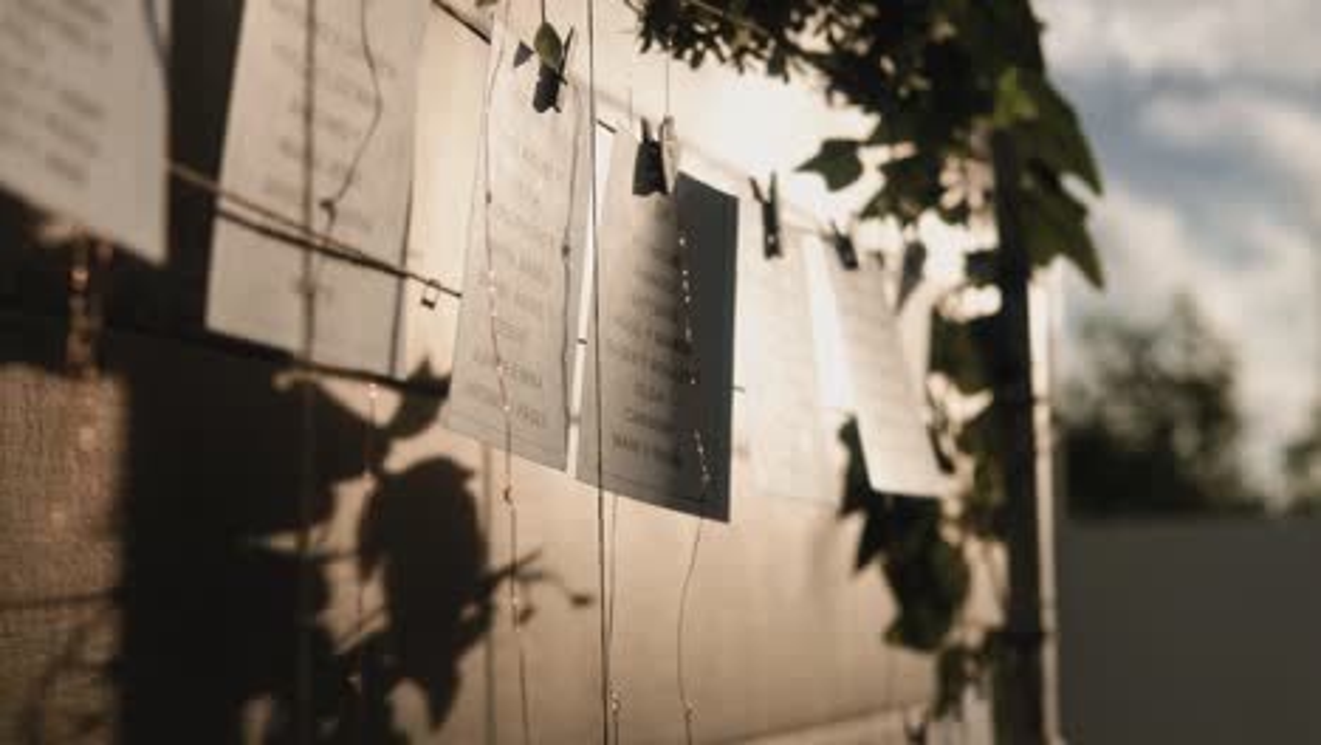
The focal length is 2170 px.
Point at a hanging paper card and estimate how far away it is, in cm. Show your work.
Position in the image: (520, 263)
Opposite edges: (515, 450), (532, 55)
Span in the image = √((532 − 515)² + (450 − 55)²) = 395 px
True span ≈ 17.2 cm
Depth = focal length × true span ÷ span in the image = 2170 × 17.2 ÷ 395 = 94.5 cm
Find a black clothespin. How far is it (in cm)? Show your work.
Position in the image: (551, 74)
Opposite edges: (543, 111), (571, 29)
Span in the image = √((571 − 543)² + (111 − 29)²) = 87 px
True span ≈ 3.9 cm
Depth = focal length × true span ÷ span in the image = 2170 × 3.9 ÷ 87 = 97.3 cm
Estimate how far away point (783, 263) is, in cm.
121.5
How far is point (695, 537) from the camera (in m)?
1.277
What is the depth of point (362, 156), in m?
0.840
